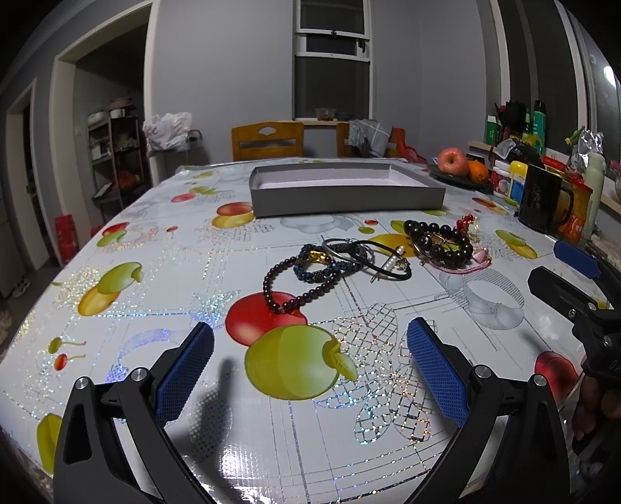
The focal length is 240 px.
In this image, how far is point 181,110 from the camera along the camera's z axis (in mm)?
1123

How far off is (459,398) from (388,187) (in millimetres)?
289

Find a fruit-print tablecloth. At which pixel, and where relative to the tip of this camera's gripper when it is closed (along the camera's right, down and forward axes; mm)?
(155, 310), offset (-118, 7, 20)

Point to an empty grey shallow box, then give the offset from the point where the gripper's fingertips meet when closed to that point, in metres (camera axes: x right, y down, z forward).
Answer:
(346, 194), offset (0.046, -0.115, 0.169)

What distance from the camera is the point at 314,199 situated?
29.7 cm

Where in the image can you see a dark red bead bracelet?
(289, 293)

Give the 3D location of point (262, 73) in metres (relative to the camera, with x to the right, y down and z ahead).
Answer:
(-0.289, -1.095, 1.101)

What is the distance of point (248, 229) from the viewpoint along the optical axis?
270mm

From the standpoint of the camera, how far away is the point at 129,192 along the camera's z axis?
1.886 m

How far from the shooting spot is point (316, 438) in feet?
0.275

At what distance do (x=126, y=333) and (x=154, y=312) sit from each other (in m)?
0.030

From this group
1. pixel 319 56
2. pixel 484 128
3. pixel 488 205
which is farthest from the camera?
pixel 319 56

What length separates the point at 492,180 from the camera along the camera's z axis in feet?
1.618

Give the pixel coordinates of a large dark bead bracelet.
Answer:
(443, 240)

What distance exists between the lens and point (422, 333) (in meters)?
0.096

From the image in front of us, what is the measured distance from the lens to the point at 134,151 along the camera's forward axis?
79.62 inches

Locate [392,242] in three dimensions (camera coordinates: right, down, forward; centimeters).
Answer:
(8.6, -1.4, 24.1)

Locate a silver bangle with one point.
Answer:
(361, 252)

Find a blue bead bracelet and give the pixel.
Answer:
(322,268)

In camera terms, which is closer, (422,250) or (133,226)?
(422,250)

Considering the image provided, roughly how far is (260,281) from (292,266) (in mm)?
33

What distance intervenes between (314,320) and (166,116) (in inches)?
54.24

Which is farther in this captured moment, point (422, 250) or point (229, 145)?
point (229, 145)
